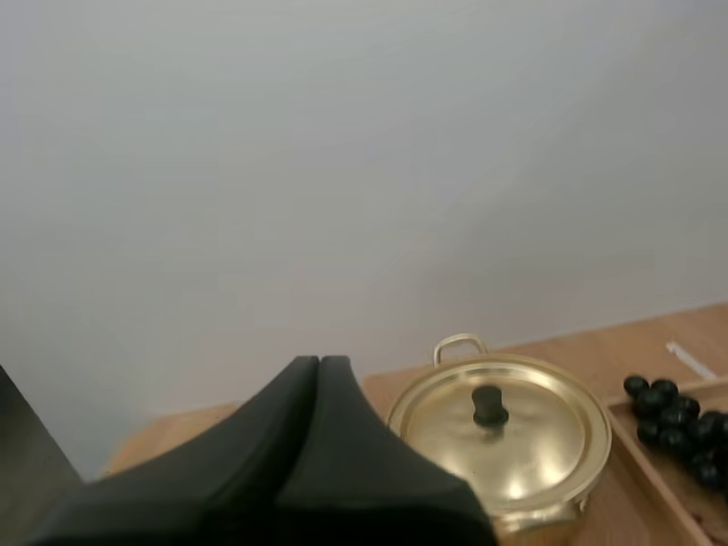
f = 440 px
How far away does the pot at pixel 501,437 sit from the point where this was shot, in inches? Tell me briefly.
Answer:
The range from the camera to the pot at pixel 501,437 is 13.0 inches.
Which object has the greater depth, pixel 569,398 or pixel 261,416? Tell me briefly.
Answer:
Measured from the camera, the farther of pixel 569,398 and pixel 261,416 is pixel 569,398.
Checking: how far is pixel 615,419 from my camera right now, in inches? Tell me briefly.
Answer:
In camera coordinates, pixel 615,419 has a depth of 15.2 inches.
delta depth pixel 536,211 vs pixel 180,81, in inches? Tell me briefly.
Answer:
Relative to pixel 180,81, pixel 536,211 is further back by 2.6 inches.
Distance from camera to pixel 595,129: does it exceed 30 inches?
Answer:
no
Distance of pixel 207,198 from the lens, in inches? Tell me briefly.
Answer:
In camera coordinates, pixel 207,198 has a depth of 18.8 inches.
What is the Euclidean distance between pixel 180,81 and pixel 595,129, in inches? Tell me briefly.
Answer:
Measured point to point, pixel 180,81 and pixel 595,129 are 16.8 inches apart.
